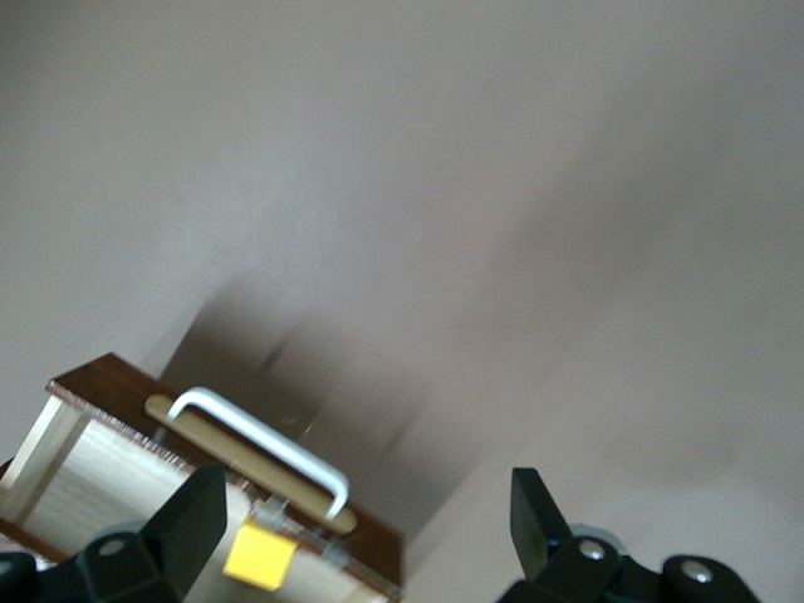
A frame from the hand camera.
Query: To line the hand up with the yellow block at (260, 555), how far left or right, and how far up or down? Measure in cm. Tell me briefly.
Result: 11.0 cm to the left and 18.3 cm down.
Query: Moving forward 14 cm along where it's aimed, does the hand stay short of the yellow block at (260, 555)? Return a boolean.
Result: true
Query: Figure out whether the white handle lies left or right of the hand. Tell me briefly.
Result: Pretty sure it's left.
Query: What's the remaining forward stroke to the white handle? Measure in cm. Tell me briefly.
Result: It's 23.6 cm.
